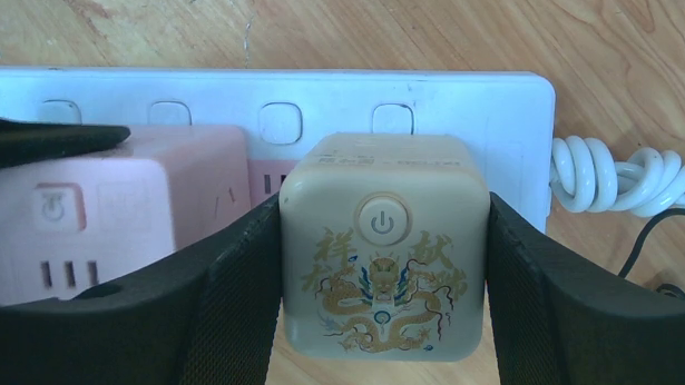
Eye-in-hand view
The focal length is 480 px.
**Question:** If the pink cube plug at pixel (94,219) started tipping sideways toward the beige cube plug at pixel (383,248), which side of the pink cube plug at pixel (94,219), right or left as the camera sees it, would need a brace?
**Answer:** Right.

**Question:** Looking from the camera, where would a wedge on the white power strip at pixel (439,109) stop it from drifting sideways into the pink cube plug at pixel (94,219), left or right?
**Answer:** Left.

